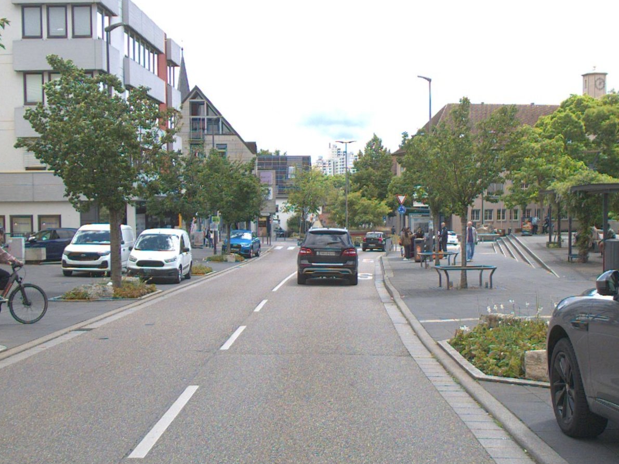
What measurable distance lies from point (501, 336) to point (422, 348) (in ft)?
4.81

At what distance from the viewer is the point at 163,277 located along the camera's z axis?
2698cm

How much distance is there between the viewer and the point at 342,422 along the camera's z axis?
713 centimetres

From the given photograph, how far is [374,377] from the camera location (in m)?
9.44

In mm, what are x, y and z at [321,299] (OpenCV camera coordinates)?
(300, 1588, 20604)

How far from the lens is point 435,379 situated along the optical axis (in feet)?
31.0

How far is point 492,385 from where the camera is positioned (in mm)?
8702

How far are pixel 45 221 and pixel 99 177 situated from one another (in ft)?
83.5

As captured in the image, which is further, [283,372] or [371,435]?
[283,372]

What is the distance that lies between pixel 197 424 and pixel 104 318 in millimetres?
10218

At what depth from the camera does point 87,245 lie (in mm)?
30439

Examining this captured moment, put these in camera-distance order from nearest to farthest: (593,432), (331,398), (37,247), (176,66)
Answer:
(593,432) → (331,398) → (37,247) → (176,66)

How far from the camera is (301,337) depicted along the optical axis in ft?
43.0

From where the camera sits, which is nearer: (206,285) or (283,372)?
(283,372)

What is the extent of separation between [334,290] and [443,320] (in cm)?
858

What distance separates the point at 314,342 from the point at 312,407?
4677 mm

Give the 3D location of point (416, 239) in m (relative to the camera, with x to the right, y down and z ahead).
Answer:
(4.99, 0.33, 39.05)

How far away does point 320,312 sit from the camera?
17.4 m

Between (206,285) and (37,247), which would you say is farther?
(37,247)

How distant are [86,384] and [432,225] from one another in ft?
102

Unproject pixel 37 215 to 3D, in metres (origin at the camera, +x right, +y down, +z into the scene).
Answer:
(-14.49, -0.81, 44.81)

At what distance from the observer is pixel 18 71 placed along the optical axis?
48.3 meters

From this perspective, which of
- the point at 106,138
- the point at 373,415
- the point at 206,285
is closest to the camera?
the point at 373,415
